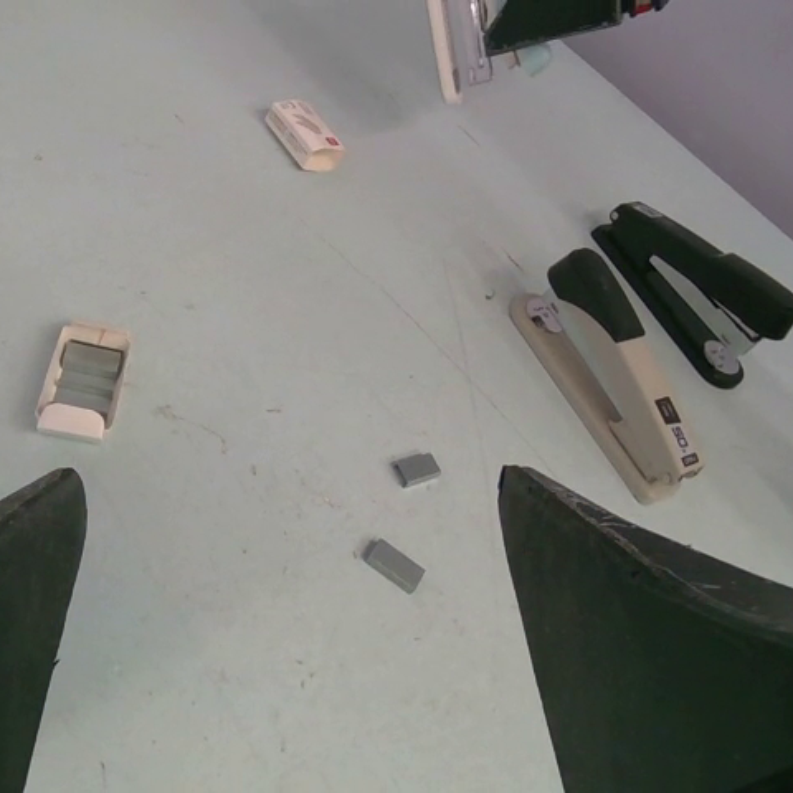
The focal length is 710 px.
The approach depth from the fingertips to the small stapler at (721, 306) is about 10.6 inches.
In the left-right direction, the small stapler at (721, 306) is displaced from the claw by 11.3 inches to the right.
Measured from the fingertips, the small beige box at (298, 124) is 15.3 inches away.
